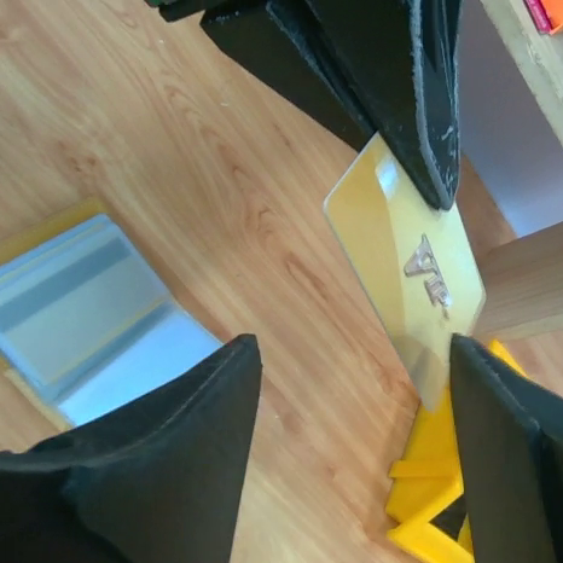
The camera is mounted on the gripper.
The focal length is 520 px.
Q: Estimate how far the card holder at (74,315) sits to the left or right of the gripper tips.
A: Roughly 15.1 cm to the left for the card holder at (74,315).
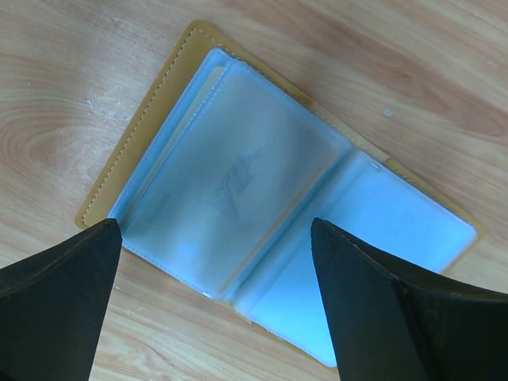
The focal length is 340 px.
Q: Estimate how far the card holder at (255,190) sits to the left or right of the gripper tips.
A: Roughly 2.3 cm to the right for the card holder at (255,190).
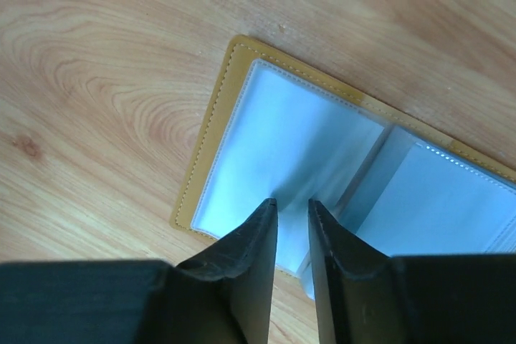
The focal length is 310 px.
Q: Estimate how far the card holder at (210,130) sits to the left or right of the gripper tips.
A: Roughly 3.5 cm to the left for the card holder at (210,130).
